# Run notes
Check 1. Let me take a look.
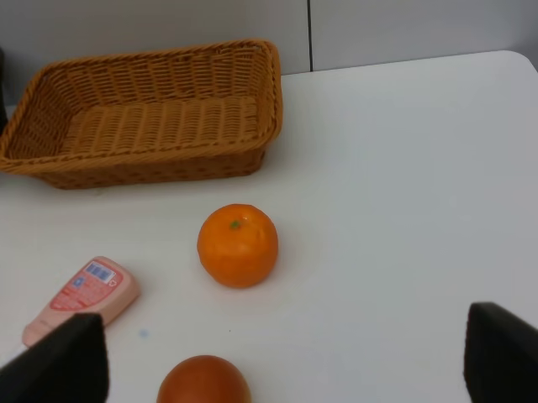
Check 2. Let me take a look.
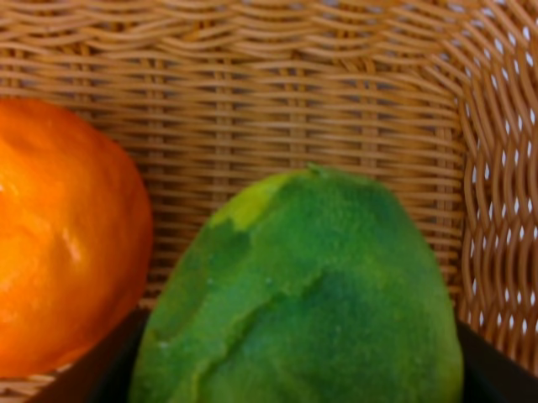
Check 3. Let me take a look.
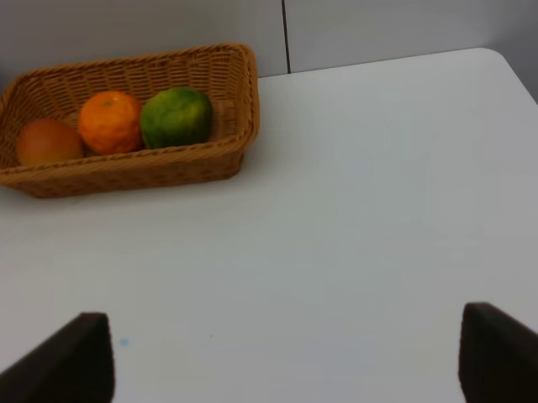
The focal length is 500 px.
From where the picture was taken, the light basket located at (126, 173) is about 509 millimeters away.
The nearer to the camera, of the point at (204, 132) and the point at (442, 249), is the point at (442, 249).
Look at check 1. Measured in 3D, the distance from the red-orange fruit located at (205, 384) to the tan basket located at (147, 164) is 253 millimeters.
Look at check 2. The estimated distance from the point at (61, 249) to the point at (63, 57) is 90 millimeters.
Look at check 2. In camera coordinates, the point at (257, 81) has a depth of 187 millimeters.
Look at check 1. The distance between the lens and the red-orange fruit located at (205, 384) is 326 millimeters.
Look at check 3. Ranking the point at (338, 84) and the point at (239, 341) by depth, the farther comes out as the point at (338, 84).
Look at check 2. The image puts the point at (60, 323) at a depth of 124 millimeters.
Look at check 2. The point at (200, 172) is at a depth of 186 millimeters.
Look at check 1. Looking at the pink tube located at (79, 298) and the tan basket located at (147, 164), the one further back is the tan basket.
